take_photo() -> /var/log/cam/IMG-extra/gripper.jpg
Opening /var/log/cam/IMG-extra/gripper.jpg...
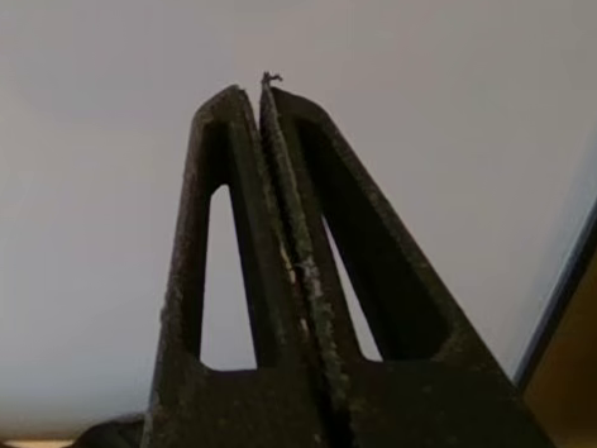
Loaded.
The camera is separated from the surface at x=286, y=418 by 7.9 centimetres.
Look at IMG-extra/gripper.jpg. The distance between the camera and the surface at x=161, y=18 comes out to 39.7 centimetres.
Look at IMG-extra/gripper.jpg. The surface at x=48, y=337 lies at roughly 69.5 centimetres from the camera.
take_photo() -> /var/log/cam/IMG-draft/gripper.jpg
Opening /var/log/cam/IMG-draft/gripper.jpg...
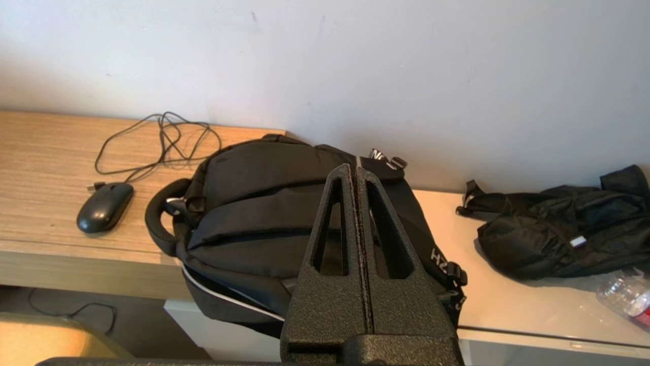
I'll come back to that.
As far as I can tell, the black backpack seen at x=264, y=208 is 46.2 centimetres from the camera.
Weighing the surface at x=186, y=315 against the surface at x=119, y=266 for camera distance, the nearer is the surface at x=119, y=266.
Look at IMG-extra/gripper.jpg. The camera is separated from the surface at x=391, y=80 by 44.7 centimetres.
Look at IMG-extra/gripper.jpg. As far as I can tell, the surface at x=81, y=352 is 72.1 centimetres from the camera.
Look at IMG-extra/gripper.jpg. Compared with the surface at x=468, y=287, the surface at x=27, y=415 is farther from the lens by 20.8 centimetres.
